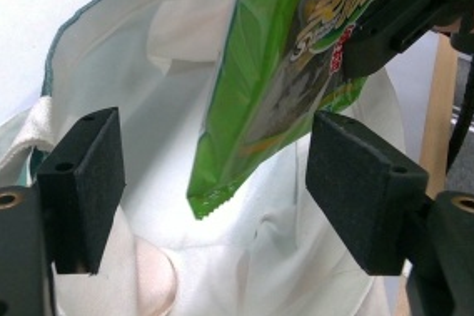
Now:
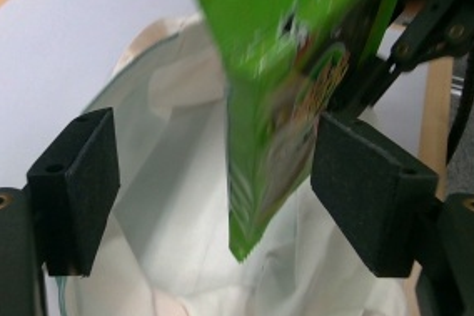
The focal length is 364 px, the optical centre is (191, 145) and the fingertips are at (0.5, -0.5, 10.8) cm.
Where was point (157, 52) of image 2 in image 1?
out of view
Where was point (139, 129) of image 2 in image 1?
[133, 69]
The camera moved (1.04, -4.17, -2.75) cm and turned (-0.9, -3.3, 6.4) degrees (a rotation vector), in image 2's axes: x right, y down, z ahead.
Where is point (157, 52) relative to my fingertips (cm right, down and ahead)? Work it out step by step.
In image 1: out of view, so can't triangulate
Depth by eye: about 23.8 cm
Right of the camera = (x - centre x) * depth / focal length = (157 - 191) * 23.8 / 364 = -2.2 cm
Down from the camera = (y - centre y) * depth / focal length = (52 - 145) * 23.8 / 364 = -6.1 cm
Offset = (right, down, depth) - fingertips = (-2.2, -6.1, 23.8) - (0.5, -0.5, 10.8) = (-2.7, -5.6, 13.0) cm
Between the fingers? no
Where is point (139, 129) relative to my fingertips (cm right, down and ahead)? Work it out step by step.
In image 1: (133, 69)
Lens distortion: small
Without the rotation = (133, 69) rotated by (0.9, 3.3, -6.4) degrees = (146, 69)
Parallax in y = 69 - 129 = -60 px
Pixels from centre = 69 - 145 = -76 px
Depth = (focal length * move down - pixels from centre * move ahead) / parallax = (364 * (-4.17) - (-76) * (-2.75)) / (-60) = (-1517.88 - 209) / (-60) = -1726.88 / (-60) = 28.8 cm
Right of the camera = (x - centre x) * depth / focal length = (139 - 191) * 28.8 / 364 = -4.1 cm
Down from the camera = (y - centre y) * depth / focal length = (129 - 145) * 28.8 / 364 = -1.3 cm
Offset = (right, down, depth) - fingertips = (-4.1, -1.3, 28.8) - (0.5, -0.5, 10.8) = (-4.6, -0.8, 18.0) cm
Between the fingers? no
